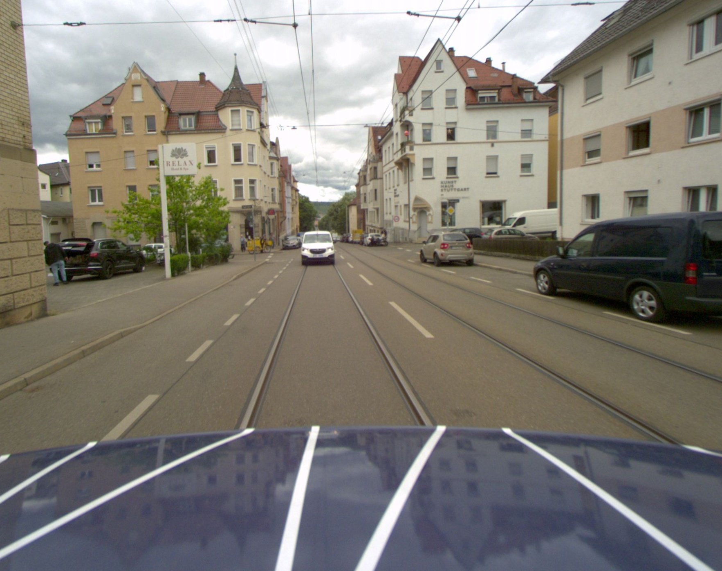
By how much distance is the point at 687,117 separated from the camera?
1415 cm

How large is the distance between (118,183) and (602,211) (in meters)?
36.6

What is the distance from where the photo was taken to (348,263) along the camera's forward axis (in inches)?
850

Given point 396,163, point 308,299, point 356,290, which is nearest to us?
point 308,299

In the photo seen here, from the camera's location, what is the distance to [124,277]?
51.3 ft

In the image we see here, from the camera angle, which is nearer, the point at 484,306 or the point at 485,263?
the point at 484,306

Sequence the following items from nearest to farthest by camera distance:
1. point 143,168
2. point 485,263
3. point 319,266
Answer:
1. point 485,263
2. point 319,266
3. point 143,168

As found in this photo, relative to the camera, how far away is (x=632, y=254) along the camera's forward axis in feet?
22.6

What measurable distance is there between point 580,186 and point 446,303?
1471 centimetres

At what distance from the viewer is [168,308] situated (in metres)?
8.79

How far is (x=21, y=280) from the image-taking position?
634cm

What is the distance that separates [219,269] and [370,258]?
10.5 metres

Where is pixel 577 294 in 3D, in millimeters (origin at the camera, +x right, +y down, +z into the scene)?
(4346, 116, 8310)

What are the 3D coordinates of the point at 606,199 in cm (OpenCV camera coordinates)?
(1107, -402, 1828)

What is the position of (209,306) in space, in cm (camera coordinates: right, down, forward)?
(-392, 53, 924)

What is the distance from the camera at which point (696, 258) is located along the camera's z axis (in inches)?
233

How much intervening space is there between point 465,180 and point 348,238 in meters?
32.9

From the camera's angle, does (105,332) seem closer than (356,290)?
Yes

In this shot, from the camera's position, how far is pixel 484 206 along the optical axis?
39612 mm

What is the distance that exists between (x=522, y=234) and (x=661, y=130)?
40.6ft

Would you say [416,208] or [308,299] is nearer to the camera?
[308,299]

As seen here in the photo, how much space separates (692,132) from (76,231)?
42329 mm

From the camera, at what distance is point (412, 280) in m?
14.0
